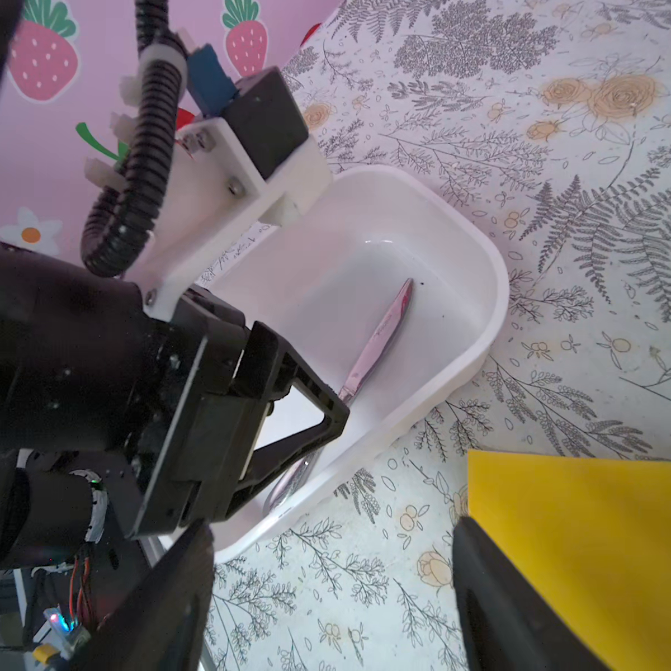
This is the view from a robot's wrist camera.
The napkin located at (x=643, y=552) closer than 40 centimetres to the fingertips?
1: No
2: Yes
2: Yes
